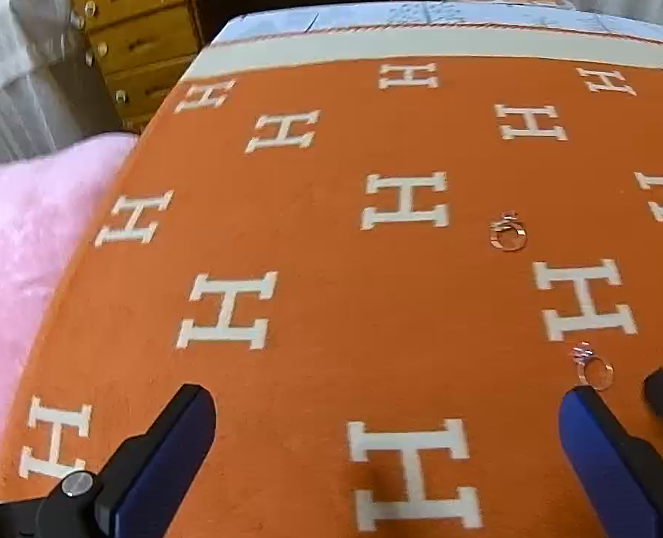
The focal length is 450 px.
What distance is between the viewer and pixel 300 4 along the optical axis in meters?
0.998

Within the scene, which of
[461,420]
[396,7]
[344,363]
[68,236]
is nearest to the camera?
[461,420]

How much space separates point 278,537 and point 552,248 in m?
0.187

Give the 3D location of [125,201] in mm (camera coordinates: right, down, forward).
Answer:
(-143, -46, 288)

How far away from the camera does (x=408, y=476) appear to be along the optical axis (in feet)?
0.518

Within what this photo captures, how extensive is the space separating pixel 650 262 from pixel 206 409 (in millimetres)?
222

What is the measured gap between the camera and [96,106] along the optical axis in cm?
120.3

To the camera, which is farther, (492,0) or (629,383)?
(492,0)

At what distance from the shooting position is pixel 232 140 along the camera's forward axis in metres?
0.310

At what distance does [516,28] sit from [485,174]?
0.823 ft

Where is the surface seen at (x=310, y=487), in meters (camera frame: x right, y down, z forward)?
(-0.010, 0.084, 0.161)

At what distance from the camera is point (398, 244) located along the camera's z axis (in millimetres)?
229

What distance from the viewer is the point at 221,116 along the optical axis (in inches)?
13.18

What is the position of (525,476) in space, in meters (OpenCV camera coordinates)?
(0.072, 0.080, 0.149)

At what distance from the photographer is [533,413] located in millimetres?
164

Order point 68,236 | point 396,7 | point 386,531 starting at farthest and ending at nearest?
point 68,236
point 396,7
point 386,531

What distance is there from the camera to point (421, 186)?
0.253 meters

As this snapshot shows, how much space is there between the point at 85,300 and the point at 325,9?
0.416 metres

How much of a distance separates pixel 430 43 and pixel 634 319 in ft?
1.020

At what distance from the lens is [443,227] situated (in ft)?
0.761

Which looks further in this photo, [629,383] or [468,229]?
[468,229]

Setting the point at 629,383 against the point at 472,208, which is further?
the point at 472,208

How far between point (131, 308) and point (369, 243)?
13.3 centimetres
